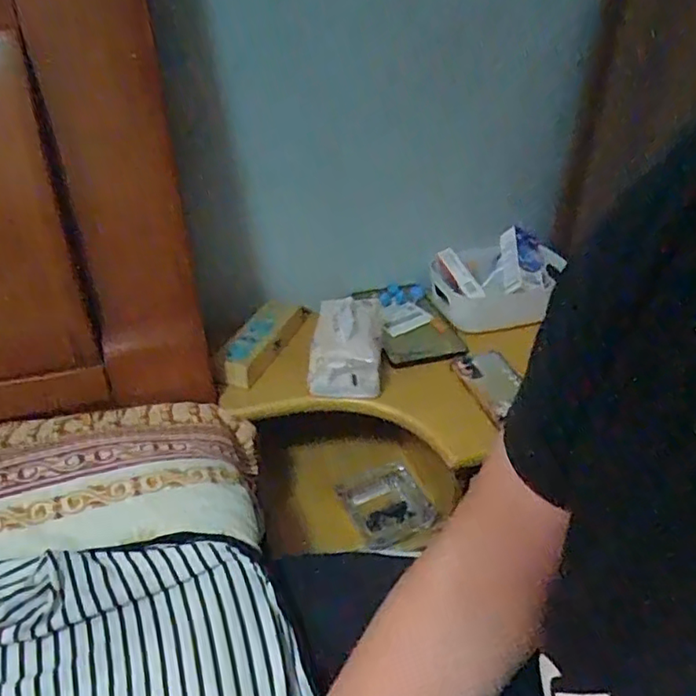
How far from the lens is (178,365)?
29.94 inches

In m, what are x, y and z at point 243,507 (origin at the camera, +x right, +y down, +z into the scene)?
(-0.101, 0.156, 0.579)

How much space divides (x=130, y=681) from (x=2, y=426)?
35.8 centimetres

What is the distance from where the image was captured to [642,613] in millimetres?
248

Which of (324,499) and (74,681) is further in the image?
(324,499)

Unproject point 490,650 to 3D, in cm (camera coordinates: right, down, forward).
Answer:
(8.1, 17.2, 33.7)

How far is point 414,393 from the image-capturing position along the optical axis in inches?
31.22

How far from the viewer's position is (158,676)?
45.9cm

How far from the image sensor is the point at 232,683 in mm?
460

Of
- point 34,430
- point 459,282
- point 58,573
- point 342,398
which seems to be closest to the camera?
point 58,573

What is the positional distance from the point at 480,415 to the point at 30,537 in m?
0.526

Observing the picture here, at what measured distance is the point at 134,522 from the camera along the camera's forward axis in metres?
0.553

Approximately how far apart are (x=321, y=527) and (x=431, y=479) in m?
0.167

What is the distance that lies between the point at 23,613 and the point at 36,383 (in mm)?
288

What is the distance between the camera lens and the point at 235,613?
495 mm

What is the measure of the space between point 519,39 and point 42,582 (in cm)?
91.1

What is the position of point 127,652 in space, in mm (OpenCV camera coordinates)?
(-174, 240, 469)

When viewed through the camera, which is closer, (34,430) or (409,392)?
(34,430)

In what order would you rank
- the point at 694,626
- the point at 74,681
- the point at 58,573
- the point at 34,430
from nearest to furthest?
the point at 694,626 < the point at 74,681 < the point at 58,573 < the point at 34,430

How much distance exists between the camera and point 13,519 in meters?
0.557

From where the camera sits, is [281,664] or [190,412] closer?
[281,664]

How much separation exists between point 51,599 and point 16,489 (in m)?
0.141

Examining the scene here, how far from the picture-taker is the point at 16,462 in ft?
1.985
